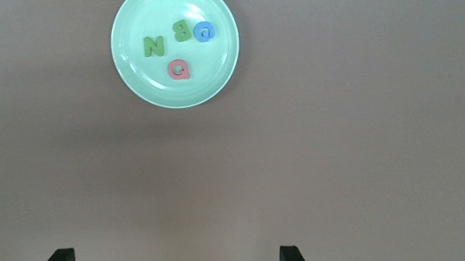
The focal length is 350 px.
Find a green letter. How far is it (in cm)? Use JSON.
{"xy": [149, 45], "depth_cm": 55.4}
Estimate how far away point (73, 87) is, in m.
0.59
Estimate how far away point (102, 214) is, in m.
0.67
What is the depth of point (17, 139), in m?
0.63
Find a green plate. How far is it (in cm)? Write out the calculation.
Position in the image: (173, 31)
Endpoints: (111, 42), (238, 42)
Size in pixels = 238 − 111 = 127 px
Physical size ≈ 19.7 cm
Depth = focal length × physical size ÷ size in pixels = 350 × 19.7 ÷ 127 = 54.3 cm
